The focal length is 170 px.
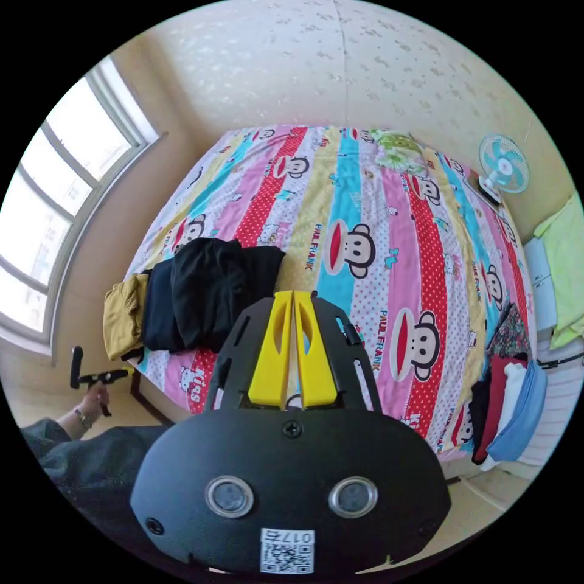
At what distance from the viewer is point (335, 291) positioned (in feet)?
1.606

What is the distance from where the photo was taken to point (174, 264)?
45.2cm

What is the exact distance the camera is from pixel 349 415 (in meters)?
0.048

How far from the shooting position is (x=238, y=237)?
1.934 feet

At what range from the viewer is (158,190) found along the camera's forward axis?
960 mm

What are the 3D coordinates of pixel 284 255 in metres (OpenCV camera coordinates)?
(-0.015, -0.132, 0.527)

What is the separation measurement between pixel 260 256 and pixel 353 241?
307 millimetres

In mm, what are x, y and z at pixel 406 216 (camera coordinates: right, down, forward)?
(465, -320, 535)

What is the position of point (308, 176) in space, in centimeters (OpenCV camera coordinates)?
(8.4, -53.8, 64.9)

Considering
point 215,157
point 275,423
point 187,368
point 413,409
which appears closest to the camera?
point 275,423

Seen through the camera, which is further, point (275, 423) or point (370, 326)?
point (370, 326)

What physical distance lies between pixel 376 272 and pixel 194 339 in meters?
0.567

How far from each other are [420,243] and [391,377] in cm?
46.7

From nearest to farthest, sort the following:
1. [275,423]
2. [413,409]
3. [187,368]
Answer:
[275,423] → [413,409] → [187,368]

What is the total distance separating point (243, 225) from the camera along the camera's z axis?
60.5 centimetres

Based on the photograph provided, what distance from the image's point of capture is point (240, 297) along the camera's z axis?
419 millimetres

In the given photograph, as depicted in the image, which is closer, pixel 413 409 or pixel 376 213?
pixel 413 409

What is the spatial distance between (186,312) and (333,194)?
2.190 ft

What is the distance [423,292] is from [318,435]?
22.86 inches

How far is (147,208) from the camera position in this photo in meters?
0.936

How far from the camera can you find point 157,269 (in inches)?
20.85

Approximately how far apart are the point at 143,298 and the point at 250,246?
1.517ft
